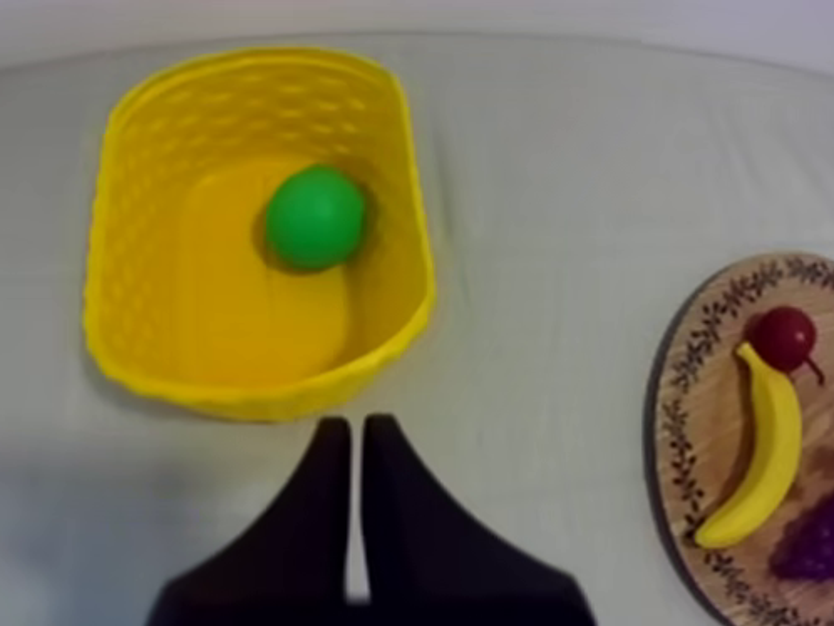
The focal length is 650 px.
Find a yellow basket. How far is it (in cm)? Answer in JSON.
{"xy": [231, 335], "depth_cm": 44.6}
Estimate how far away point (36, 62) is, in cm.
56.1
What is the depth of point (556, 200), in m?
0.495
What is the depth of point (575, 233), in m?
0.483
